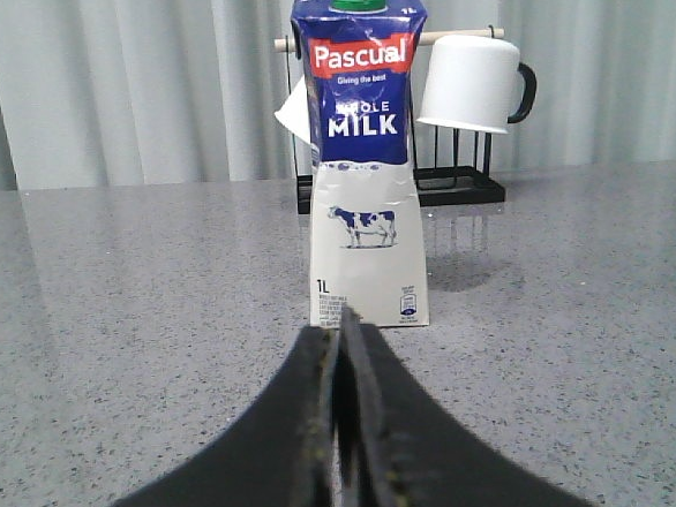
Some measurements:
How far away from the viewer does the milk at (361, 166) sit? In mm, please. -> approx. 305 millimetres
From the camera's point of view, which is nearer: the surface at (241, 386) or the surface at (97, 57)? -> the surface at (241, 386)
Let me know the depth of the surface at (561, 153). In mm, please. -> approx. 780 millimetres
